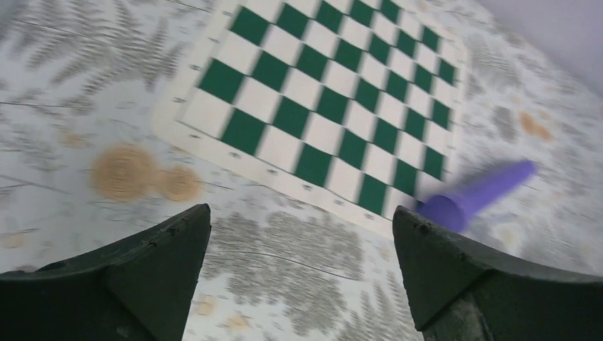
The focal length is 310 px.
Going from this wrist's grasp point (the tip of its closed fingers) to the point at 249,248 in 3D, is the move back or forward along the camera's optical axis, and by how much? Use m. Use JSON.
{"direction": "forward", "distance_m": 0.109}

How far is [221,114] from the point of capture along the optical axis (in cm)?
27.9

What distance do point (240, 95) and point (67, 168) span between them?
0.151m

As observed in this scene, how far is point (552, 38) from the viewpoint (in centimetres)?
53.5

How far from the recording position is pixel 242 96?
29.2 cm

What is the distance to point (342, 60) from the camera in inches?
13.99

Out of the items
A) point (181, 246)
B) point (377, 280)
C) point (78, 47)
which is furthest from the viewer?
point (377, 280)

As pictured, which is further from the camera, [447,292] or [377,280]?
[377,280]

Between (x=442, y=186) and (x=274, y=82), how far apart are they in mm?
233

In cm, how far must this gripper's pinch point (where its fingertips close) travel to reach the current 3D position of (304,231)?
13.7

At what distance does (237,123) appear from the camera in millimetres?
284

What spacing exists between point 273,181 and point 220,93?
9.6 cm

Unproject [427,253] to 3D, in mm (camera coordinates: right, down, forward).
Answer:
(44, 28, 107)

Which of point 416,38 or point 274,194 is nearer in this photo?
point 274,194

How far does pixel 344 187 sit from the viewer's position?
1.023 feet

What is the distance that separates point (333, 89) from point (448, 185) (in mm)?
184

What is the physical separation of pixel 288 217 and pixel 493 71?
0.422m

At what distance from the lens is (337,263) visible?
0.287 m

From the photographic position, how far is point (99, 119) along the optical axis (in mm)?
238

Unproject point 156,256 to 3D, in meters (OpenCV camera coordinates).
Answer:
(-0.046, 0.026, 0.096)

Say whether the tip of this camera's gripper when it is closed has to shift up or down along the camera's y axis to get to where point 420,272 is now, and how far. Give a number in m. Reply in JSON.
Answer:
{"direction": "down", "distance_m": 0.018}

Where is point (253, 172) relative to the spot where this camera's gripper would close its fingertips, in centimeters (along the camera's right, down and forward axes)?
(-4.3, -1.9, 12.8)

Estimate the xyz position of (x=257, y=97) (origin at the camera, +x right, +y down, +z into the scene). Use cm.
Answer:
(-4.5, -7.4, 29.8)

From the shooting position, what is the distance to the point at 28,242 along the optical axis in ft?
0.663

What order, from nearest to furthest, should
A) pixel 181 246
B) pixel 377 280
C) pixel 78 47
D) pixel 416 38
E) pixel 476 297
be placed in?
pixel 476 297 → pixel 181 246 → pixel 78 47 → pixel 377 280 → pixel 416 38

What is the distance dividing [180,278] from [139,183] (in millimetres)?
150
